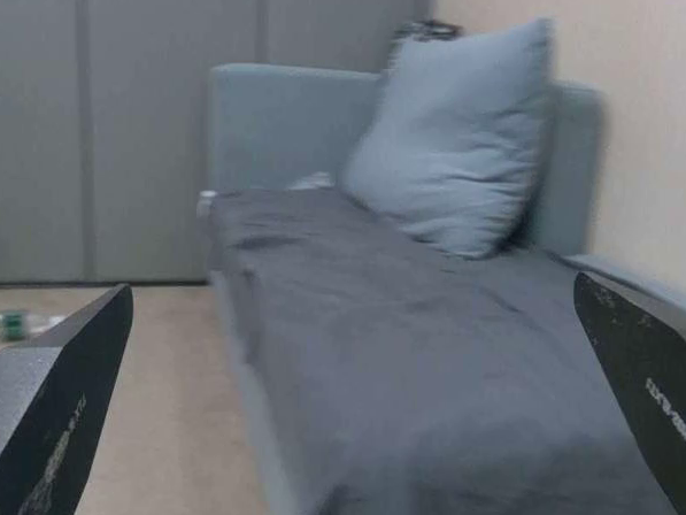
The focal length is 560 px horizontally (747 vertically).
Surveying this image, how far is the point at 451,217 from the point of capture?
108.4 cm

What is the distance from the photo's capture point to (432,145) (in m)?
1.195

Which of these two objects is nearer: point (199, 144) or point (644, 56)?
point (644, 56)

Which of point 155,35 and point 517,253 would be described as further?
point 155,35

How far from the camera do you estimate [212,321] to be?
5.116 feet

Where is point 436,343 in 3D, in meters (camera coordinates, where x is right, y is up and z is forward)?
(0.104, -0.072, 0.627)

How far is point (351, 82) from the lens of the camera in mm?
1692

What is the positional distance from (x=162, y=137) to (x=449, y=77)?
90.4cm

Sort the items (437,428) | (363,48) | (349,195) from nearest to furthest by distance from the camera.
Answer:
(437,428), (349,195), (363,48)

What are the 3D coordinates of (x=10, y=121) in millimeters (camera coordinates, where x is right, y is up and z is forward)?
(-947, 293, 1542)

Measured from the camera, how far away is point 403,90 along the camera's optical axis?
1381 millimetres

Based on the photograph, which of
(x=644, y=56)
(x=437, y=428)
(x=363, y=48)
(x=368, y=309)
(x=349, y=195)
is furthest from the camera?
(x=363, y=48)

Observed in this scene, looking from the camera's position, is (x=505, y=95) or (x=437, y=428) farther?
(x=505, y=95)

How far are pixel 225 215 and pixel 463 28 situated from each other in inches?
35.88

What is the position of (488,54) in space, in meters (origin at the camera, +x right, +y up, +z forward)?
(0.297, 0.309, 1.163)

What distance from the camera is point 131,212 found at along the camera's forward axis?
5.618 feet

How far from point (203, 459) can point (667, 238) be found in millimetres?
862

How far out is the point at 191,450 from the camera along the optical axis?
1014 millimetres

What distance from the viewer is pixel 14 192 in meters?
1.591

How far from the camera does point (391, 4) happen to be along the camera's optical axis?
5.952ft

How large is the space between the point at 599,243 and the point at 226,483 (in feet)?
2.599

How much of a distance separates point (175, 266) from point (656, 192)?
4.455 feet

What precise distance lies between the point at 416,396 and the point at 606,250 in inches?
29.69
